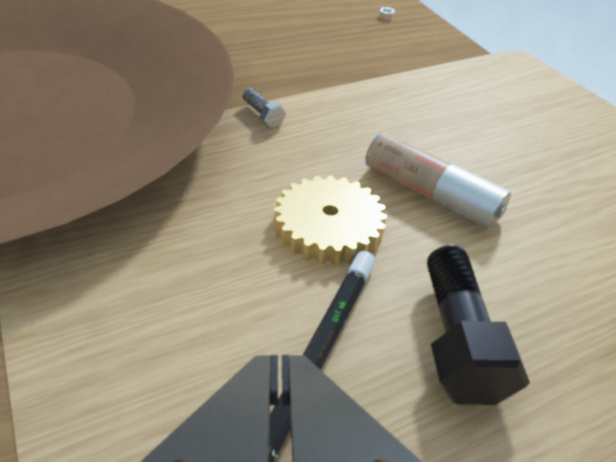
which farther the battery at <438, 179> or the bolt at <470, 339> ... The battery
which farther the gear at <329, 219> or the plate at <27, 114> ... The plate
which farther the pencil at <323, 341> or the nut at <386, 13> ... The nut
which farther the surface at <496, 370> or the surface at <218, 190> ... The surface at <218, 190>
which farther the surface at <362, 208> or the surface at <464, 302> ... The surface at <362, 208>
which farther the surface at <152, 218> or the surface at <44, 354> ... The surface at <152, 218>
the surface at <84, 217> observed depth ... 242 mm
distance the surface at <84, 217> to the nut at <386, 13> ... 270 mm
